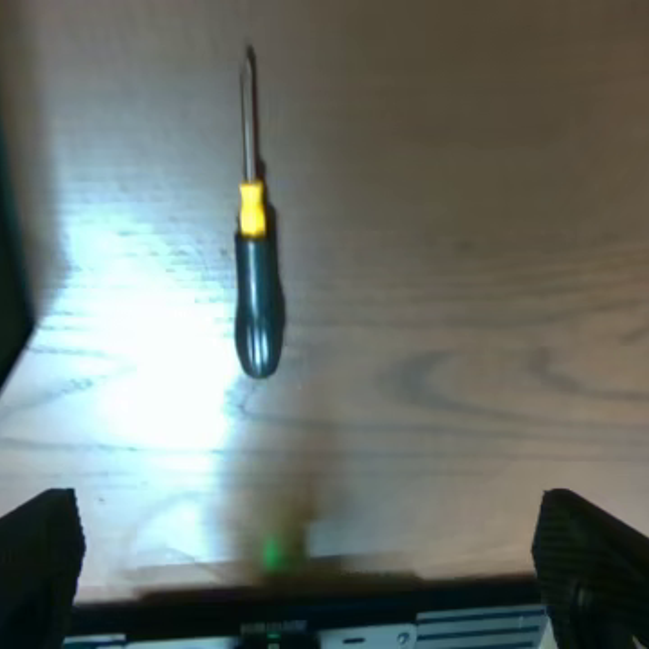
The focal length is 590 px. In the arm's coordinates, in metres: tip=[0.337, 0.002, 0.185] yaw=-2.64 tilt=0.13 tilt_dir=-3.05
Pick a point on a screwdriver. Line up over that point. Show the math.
Screwdriver: pixel (260, 318)
Spot straight below the gripper: (257, 209)
Offset right in the image ~ 0.000 m
Offset up in the image ~ -0.052 m
Image right, in the arm's axes = (cos(yaw), sin(yaw)) = (cos(-2.64), sin(-2.64)) = (-0.877, -0.481)
Image up, in the arm's axes = (-sin(yaw), cos(yaw)) = (0.481, -0.877)
Move = offset right * image right + offset up * image up = 0.000 * (-0.877, -0.481) + (-0.052) * (0.481, -0.877) = (-0.025, 0.046) m
New position = tip + move = (0.337, 0.002) + (-0.025, 0.046) = (0.312, 0.048) m
Distance to move = sqrt((-0.025)**2 + 0.046**2) = 0.052 m
Lined up before the move (within 0.02 m)? 0.052 >= 0.02, so no
